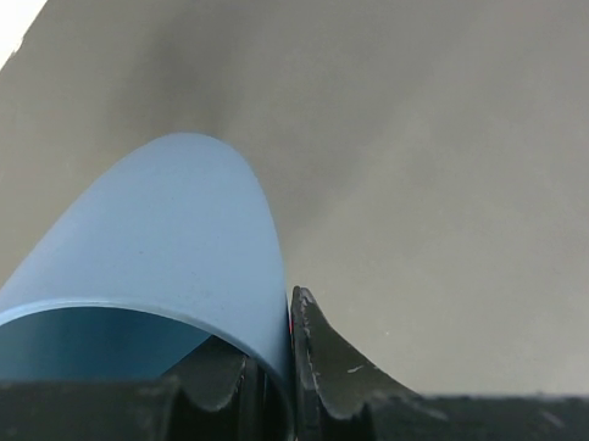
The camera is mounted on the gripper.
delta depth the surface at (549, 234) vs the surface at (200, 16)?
63 millimetres
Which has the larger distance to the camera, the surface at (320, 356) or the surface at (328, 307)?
The surface at (328, 307)
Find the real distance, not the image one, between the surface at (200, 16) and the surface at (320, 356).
170 millimetres
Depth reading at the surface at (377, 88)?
229 millimetres
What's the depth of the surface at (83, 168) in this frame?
221 millimetres
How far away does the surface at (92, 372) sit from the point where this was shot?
128 millimetres
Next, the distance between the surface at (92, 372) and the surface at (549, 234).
246 millimetres
